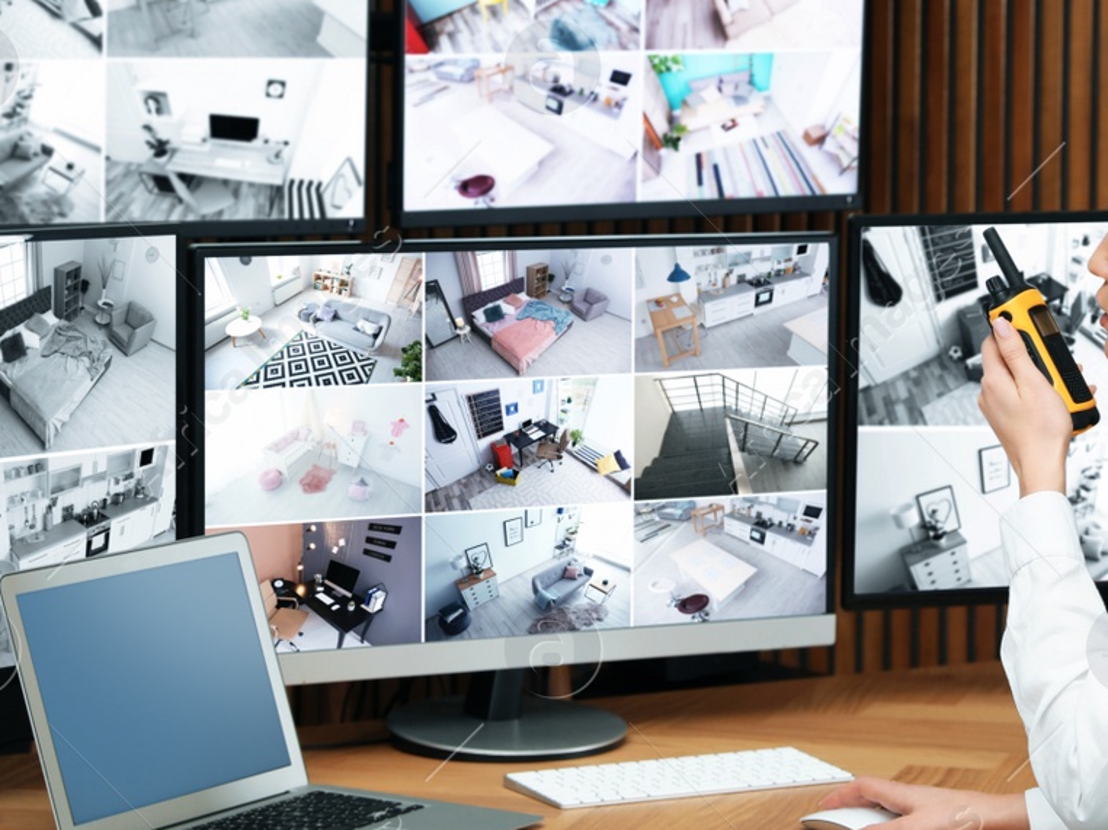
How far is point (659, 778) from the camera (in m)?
2.293
